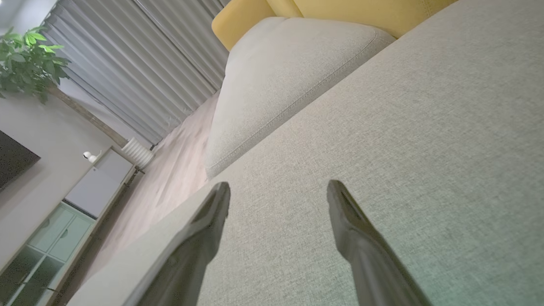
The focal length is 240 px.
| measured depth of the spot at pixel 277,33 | 1.14 m |
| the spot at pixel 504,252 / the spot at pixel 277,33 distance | 1.19 m |
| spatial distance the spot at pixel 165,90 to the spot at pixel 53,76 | 1.30 m |
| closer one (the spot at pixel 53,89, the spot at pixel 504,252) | the spot at pixel 504,252 |
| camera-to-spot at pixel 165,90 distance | 3.62 m |
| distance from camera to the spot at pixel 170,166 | 2.37 m |
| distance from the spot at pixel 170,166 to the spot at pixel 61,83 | 2.44 m |
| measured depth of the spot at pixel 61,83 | 3.36 m |
